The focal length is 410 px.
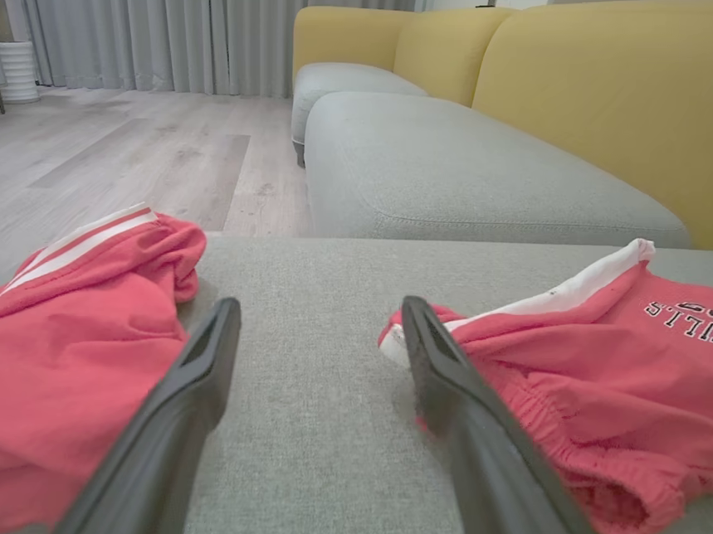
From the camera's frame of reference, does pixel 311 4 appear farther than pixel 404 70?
Yes

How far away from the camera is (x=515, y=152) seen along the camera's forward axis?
845mm

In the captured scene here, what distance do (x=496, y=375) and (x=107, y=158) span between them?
6.501 ft

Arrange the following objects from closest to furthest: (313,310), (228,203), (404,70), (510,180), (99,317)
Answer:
(99,317) → (313,310) → (510,180) → (228,203) → (404,70)

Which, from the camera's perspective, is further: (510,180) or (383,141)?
(383,141)

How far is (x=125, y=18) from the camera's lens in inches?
118.48

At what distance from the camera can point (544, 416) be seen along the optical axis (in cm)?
18.0

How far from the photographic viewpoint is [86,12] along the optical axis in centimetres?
293.6

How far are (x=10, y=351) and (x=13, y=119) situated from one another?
281.8 centimetres

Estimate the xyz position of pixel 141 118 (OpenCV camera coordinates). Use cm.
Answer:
(-131.5, -91.2, 238.2)

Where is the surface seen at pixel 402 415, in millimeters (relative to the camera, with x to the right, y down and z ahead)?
(25, 79, 215)

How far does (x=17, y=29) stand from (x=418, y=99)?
10.302 ft

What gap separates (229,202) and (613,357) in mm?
1359

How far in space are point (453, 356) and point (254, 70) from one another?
3.780m

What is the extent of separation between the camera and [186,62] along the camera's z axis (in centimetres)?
324.0

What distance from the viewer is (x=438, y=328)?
9.5cm

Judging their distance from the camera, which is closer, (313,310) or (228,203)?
(313,310)

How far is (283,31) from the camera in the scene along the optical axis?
10.701 ft

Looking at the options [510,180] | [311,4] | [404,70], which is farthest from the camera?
[311,4]

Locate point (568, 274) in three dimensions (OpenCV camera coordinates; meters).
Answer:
(0.188, 0.007, 0.375)

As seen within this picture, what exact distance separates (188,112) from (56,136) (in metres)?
0.910

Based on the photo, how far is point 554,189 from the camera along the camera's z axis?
684 mm

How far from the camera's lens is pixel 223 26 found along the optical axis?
10.393 feet
